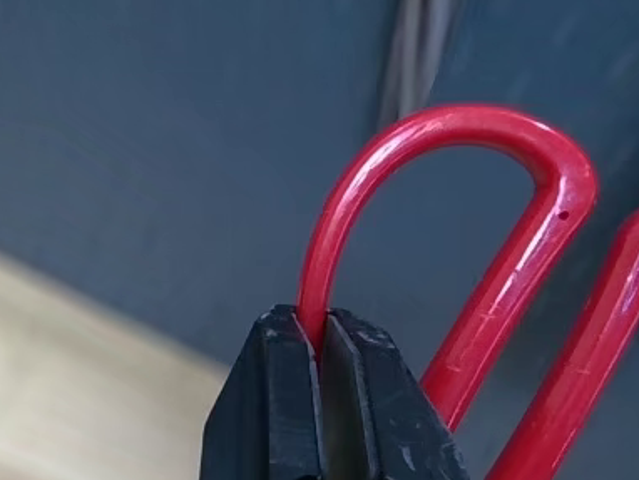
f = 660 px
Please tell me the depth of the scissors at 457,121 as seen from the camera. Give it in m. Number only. 0.115
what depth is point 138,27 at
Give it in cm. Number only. 25.6
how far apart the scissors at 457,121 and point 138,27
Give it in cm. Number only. 18.1
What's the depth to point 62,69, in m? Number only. 0.270
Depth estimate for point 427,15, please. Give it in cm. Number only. 24.3
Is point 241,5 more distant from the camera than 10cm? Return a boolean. True
